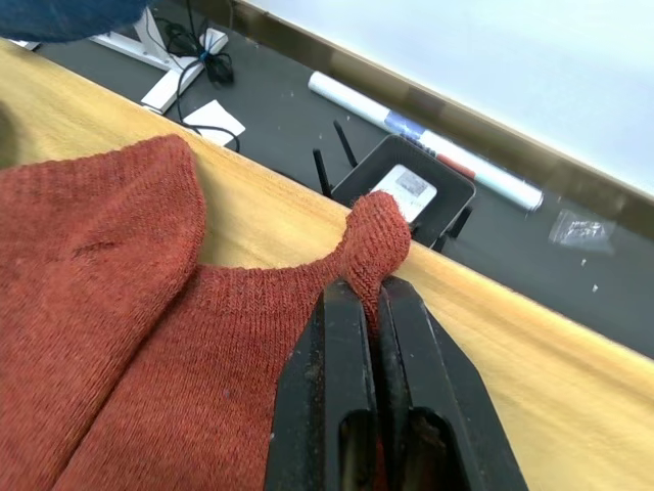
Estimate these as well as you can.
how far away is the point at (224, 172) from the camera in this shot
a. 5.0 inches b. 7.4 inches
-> a. 5.0 inches
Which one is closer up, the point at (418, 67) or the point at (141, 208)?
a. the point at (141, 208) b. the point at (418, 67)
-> a. the point at (141, 208)
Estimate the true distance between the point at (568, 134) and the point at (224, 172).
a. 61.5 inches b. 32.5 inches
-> b. 32.5 inches
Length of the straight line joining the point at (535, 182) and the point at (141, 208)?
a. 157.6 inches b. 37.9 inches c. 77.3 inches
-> b. 37.9 inches
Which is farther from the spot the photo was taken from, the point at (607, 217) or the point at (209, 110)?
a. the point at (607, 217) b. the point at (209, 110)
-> b. the point at (209, 110)
